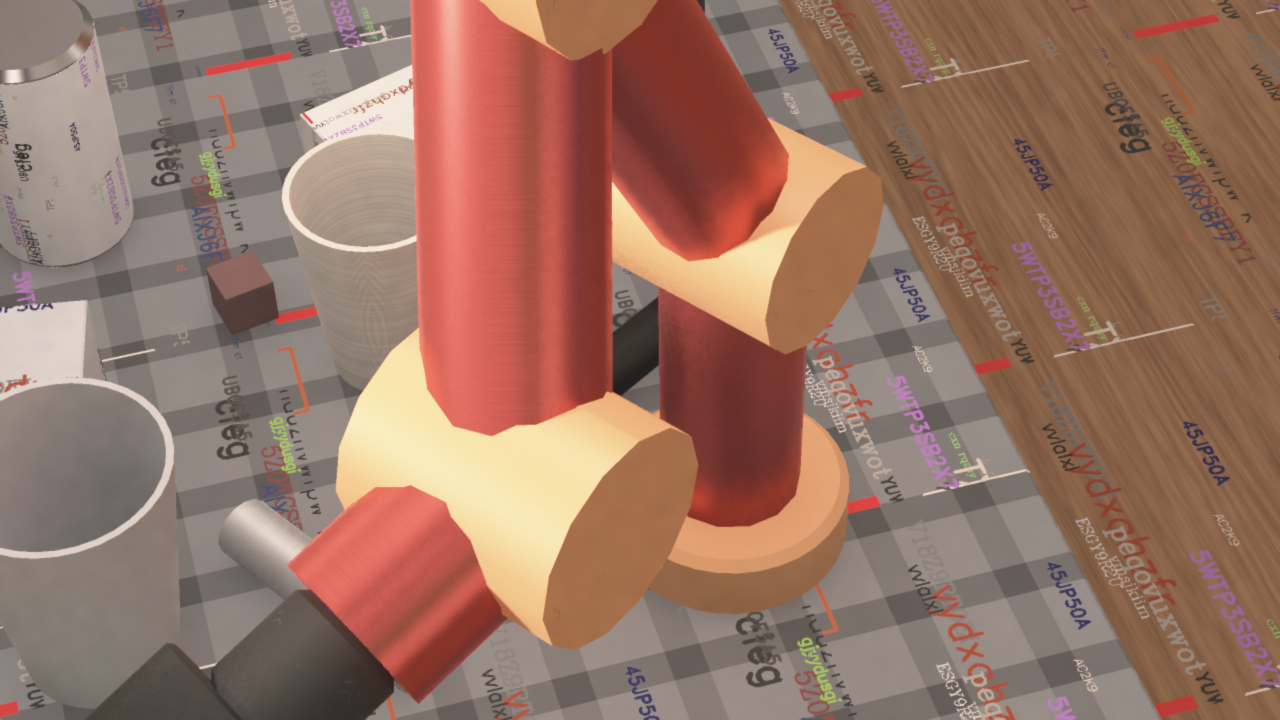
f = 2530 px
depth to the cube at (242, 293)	115.8 cm
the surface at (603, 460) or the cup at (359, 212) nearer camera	The surface at (603, 460)
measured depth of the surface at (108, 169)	118.0 cm
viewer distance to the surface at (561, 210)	73.6 cm
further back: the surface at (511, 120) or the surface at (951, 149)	The surface at (951, 149)
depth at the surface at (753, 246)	91.0 cm
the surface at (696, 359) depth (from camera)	97.7 cm
